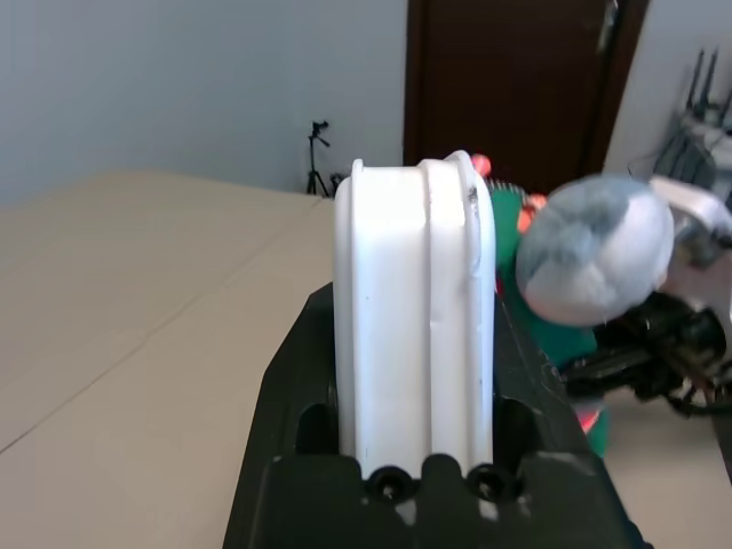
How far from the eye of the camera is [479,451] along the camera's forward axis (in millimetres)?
78

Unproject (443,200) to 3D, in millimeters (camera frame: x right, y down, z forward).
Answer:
(13, -14, 80)

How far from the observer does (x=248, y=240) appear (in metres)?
0.713

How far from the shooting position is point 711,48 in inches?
69.05

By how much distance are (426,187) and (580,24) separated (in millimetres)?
2267

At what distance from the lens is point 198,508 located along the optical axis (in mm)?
337

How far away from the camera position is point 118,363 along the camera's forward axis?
0.465m

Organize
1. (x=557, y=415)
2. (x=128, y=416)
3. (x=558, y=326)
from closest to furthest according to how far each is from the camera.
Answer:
(x=557, y=415), (x=558, y=326), (x=128, y=416)

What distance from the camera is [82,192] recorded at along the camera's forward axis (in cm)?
86.1

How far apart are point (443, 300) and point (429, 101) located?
238.5 cm

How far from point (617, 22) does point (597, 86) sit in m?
0.246

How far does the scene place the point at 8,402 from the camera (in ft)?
1.364

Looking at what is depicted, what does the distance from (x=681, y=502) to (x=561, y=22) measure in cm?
207.9

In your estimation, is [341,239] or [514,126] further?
[514,126]

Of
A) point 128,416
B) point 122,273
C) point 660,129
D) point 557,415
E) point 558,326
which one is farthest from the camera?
point 660,129

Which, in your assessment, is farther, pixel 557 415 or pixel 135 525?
pixel 135 525

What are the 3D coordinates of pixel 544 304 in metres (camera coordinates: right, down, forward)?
(0.083, 0.012, 0.210)

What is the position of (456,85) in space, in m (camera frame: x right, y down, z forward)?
(0.434, -0.935, 2.184)

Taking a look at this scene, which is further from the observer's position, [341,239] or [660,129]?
[660,129]

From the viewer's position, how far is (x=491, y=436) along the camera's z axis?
0.260 feet

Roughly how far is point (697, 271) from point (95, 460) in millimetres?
455

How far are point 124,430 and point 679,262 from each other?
44.2 cm

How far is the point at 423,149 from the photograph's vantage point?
2.410 m
